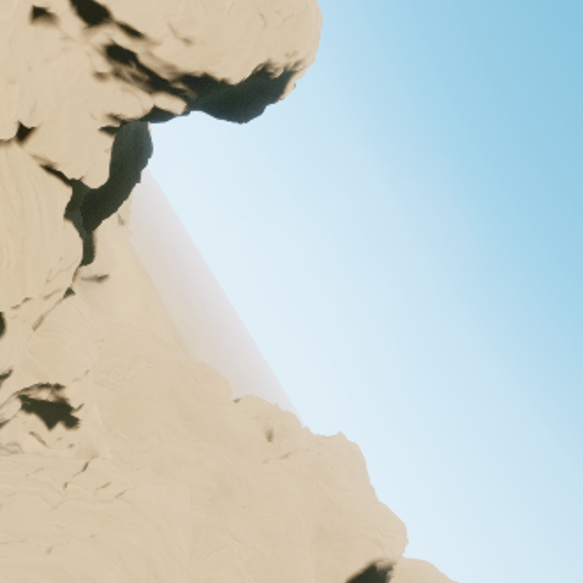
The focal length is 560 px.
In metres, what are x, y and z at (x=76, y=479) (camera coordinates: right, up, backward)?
(-19.13, -16.54, -50.55)

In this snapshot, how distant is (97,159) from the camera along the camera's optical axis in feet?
116

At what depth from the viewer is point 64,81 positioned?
32165 mm

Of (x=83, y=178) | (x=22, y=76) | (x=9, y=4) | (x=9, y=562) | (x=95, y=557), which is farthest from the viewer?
(x=95, y=557)

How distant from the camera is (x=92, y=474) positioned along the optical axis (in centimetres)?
5184

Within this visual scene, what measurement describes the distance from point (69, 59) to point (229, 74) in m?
9.43

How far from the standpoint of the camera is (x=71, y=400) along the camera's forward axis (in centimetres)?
5394

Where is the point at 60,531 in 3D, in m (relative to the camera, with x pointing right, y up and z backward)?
(-17.91, -18.37, -44.27)

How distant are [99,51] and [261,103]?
49.9 feet

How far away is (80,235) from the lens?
46.6 m

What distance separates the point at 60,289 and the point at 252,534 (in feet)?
157

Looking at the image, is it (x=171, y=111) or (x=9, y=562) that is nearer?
(x=171, y=111)

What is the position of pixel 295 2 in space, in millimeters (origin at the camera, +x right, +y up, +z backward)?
(174, 19666, -37341)

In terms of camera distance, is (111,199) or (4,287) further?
(111,199)

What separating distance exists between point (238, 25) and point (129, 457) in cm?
6068

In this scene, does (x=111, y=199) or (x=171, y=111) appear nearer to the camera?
(x=171, y=111)

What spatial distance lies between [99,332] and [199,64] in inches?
1412

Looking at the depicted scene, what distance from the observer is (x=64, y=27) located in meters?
30.6

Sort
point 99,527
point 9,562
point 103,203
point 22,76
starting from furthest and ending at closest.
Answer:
1. point 103,203
2. point 99,527
3. point 9,562
4. point 22,76

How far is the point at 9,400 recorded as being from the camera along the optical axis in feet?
167

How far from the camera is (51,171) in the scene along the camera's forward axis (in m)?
33.7

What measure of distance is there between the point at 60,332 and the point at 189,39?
32.1 m

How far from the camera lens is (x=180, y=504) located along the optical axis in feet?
180
